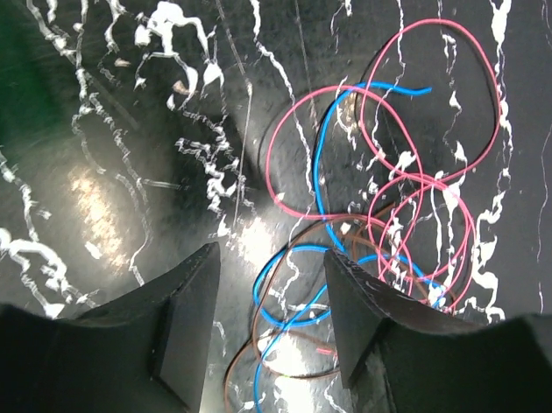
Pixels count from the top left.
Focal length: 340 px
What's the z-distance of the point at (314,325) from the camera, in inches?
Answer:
About 9.0 in.
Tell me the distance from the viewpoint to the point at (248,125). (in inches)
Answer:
That's 7.0 in.
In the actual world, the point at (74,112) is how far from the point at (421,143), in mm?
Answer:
That's roughly 190 mm.
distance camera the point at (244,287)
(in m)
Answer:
It's roughly 0.206 m from the lens.
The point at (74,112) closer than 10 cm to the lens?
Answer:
no
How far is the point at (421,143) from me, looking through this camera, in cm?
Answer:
Its depth is about 21.0 cm.
